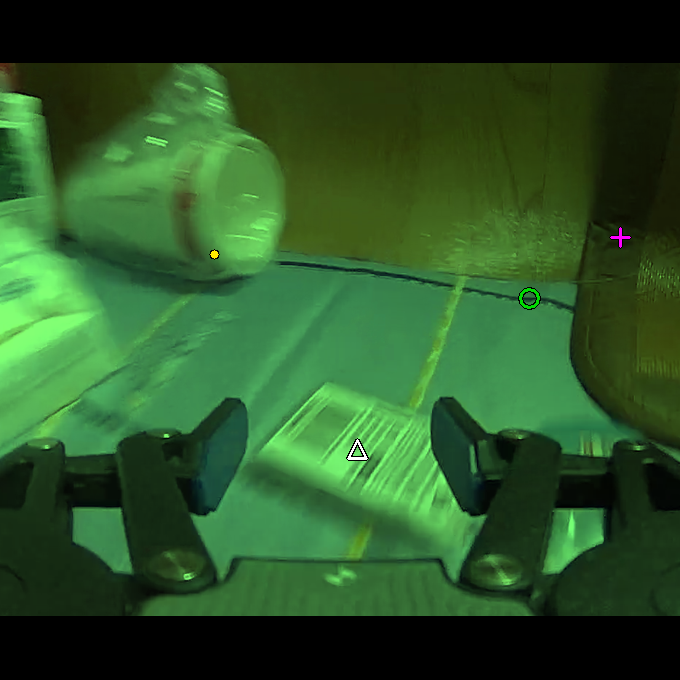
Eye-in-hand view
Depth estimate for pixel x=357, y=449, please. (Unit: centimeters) 19.1 centimetres
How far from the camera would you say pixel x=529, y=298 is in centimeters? 25.6 centimetres
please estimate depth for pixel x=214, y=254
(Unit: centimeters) 27.8 centimetres
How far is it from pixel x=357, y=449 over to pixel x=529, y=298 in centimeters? 12.4 centimetres
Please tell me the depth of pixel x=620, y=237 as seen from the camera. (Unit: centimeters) 26.5 centimetres
